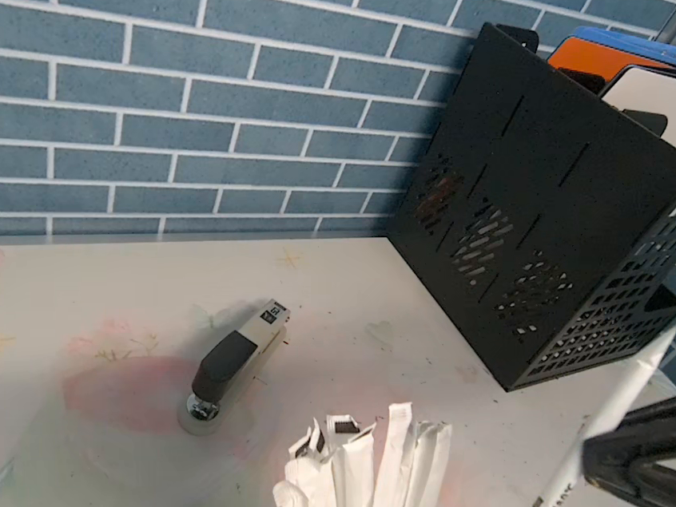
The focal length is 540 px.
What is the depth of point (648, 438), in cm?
17.8
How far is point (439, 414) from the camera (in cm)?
53.9
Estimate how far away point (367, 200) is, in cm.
70.2
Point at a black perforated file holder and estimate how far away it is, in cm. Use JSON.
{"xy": [554, 209], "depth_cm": 50.5}
